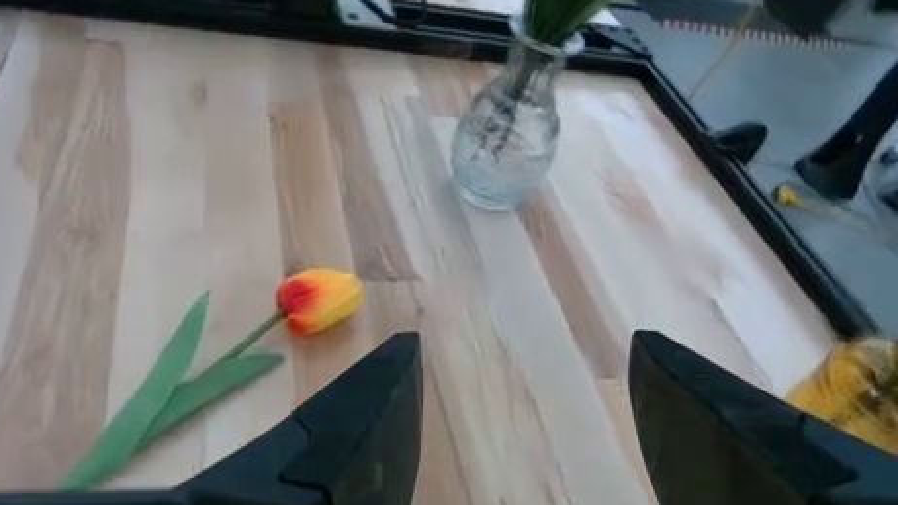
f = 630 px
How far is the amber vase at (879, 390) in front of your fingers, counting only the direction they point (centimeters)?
approximately 16.4 centimeters
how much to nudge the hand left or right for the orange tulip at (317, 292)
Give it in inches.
3.7 inches left
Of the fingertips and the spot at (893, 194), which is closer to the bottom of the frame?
the fingertips
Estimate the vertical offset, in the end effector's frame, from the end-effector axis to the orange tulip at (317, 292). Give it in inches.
3.4 inches down
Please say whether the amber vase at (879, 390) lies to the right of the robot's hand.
yes
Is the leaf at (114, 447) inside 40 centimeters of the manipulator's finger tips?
yes
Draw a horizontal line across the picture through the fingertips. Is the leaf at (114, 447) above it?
no
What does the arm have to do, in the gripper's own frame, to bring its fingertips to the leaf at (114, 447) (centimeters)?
17.1 centimeters left; 12.6 centimeters down; 13.7 centimeters forward
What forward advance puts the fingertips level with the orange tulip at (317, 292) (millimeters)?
approximately 221 millimeters
